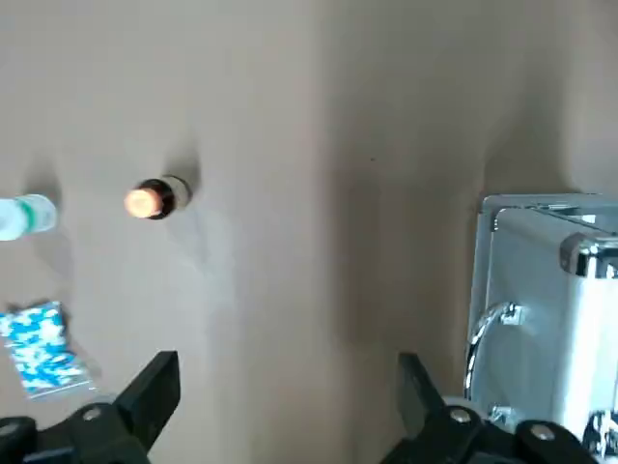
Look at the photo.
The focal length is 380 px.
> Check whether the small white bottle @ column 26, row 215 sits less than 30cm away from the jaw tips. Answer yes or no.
No
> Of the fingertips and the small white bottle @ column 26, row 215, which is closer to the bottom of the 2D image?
The fingertips
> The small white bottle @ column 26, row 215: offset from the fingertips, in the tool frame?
Left 31.5cm, then up 4.2cm, then forward 26.2cm
